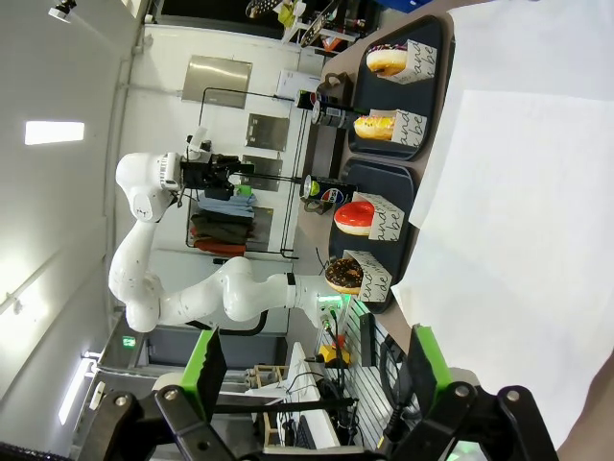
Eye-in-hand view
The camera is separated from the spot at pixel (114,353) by twelve feet.
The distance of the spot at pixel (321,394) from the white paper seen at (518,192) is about three feet.
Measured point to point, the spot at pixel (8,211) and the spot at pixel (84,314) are five feet apart.
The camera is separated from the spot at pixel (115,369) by ten feet.
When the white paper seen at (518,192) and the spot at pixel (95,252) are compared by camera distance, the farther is the spot at pixel (95,252).
